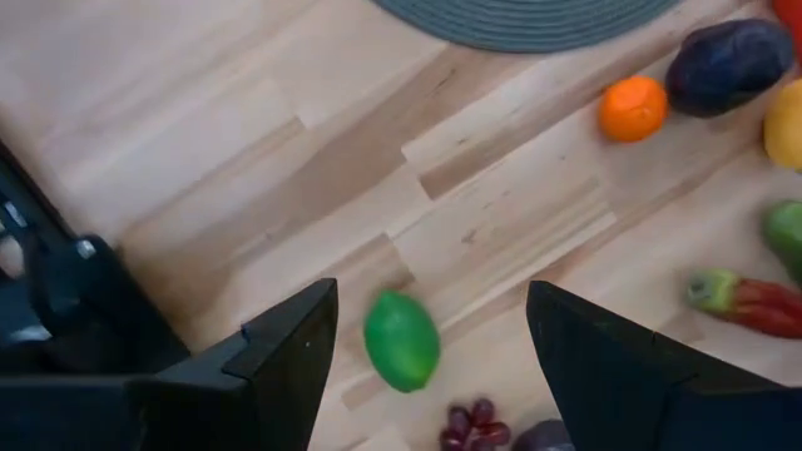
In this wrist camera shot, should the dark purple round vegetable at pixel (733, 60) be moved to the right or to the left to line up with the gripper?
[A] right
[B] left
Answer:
B
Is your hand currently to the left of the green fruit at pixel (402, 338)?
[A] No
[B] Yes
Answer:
A
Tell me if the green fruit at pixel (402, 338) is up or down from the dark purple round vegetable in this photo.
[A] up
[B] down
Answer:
B
